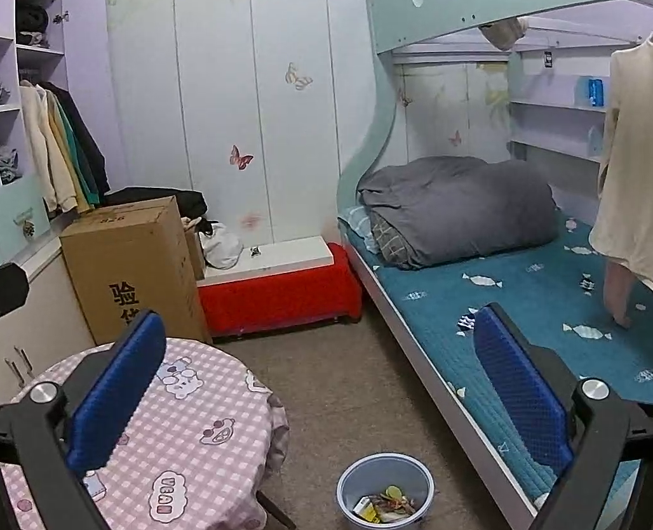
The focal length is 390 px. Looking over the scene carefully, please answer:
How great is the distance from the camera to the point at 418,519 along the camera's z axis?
32.83 inches

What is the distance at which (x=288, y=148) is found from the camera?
197.6 cm

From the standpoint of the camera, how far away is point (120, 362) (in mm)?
87

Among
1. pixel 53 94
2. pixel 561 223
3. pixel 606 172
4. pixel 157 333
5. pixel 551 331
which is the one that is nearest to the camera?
pixel 157 333

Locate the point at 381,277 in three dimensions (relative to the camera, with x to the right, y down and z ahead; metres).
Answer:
(0.227, 0.055, 1.622)

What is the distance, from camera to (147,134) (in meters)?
1.79

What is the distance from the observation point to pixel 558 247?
159.0 centimetres

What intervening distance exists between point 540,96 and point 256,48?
1.59m

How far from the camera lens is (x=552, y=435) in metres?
0.07

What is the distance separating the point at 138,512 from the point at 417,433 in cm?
112.3

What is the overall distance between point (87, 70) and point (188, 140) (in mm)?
675

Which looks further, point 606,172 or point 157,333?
point 606,172

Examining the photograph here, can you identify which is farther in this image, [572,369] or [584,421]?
[572,369]

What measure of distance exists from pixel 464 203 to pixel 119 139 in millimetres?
1693

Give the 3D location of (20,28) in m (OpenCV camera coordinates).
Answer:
(-1.408, -0.995, 1.119)

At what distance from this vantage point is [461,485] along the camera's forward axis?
1.09 m

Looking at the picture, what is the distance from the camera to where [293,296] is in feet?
6.26

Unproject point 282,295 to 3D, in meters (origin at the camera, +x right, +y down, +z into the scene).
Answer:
(-0.212, 0.149, 1.891)

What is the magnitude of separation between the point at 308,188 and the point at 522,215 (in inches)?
43.79

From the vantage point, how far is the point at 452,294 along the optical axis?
141.1 centimetres

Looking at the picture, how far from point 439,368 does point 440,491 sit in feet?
1.48

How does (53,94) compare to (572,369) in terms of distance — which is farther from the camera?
(53,94)

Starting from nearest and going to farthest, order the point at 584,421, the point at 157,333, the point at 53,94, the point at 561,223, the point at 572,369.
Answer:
the point at 584,421 → the point at 157,333 → the point at 572,369 → the point at 53,94 → the point at 561,223
